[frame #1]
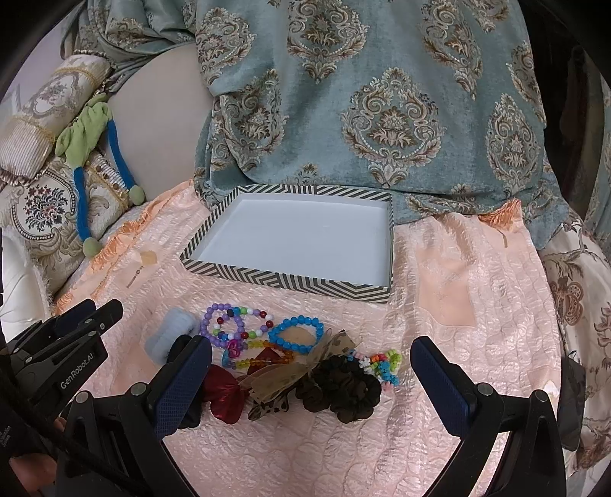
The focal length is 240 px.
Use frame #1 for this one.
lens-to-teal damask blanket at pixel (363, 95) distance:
37.1 centimetres
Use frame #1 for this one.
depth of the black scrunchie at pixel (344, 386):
20.2 centimetres
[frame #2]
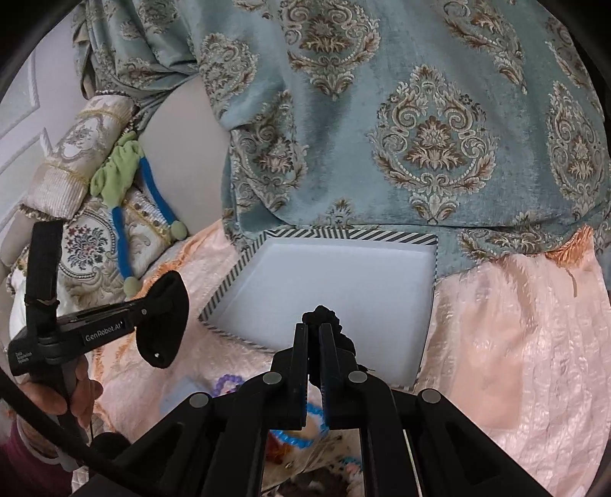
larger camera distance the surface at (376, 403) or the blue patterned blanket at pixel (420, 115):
the blue patterned blanket at pixel (420, 115)
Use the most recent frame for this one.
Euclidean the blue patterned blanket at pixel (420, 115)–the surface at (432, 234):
19.4 centimetres
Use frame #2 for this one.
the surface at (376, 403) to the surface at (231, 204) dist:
53.7 centimetres
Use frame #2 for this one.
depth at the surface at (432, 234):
30.8 centimetres
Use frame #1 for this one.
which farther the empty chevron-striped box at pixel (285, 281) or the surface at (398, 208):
the surface at (398, 208)
